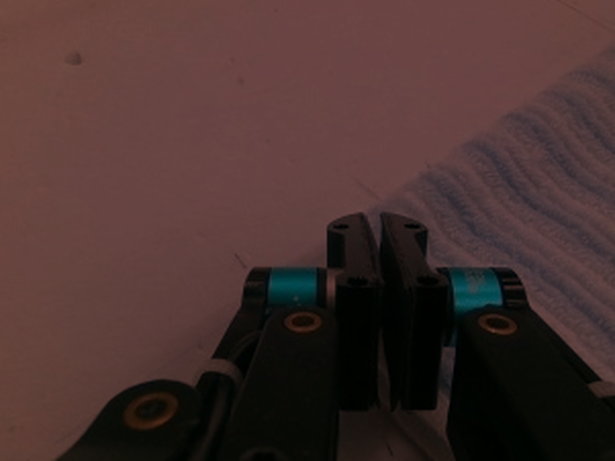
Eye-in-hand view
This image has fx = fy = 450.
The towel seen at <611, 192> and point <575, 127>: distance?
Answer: ~2.4 centimeters
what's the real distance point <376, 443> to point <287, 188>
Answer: ~7.3 centimeters
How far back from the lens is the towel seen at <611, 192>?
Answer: ~12.7 centimeters
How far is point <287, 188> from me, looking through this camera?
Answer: ~13.3 centimeters
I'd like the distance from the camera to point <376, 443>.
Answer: ~9.4 centimeters
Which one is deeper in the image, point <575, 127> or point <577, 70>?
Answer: point <577, 70>
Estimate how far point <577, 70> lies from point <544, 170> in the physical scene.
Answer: ~6.0 centimeters
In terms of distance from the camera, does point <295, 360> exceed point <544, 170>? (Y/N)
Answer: N
